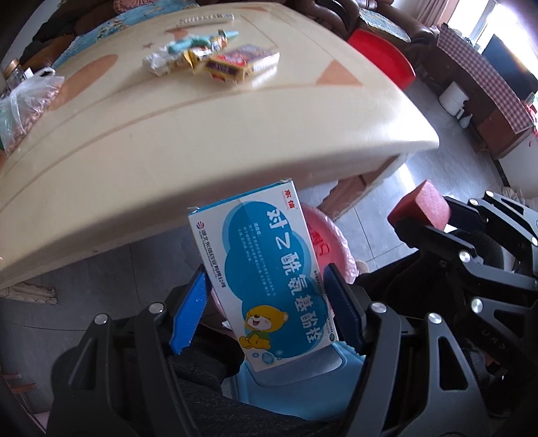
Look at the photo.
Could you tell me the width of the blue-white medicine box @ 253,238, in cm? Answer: 5.8 cm
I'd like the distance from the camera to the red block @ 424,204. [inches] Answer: 3.7 in
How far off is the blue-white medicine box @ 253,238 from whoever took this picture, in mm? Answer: 107 mm
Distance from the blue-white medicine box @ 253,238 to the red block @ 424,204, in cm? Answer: 10.1 cm
